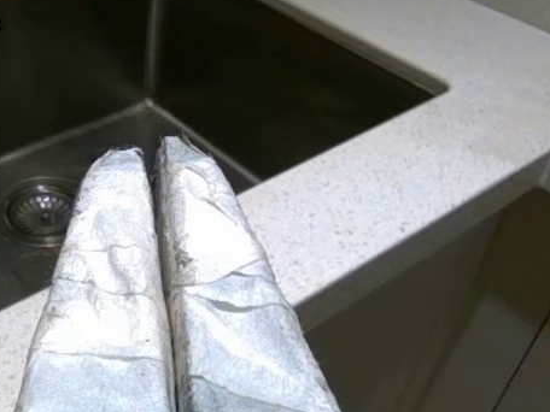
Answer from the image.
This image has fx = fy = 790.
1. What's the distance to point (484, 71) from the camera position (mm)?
778
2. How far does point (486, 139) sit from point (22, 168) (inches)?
20.3
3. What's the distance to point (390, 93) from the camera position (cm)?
79.5
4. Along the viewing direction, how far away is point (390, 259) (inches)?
22.8
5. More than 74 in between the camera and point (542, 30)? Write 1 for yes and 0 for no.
0
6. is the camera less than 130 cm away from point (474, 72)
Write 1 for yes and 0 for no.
1
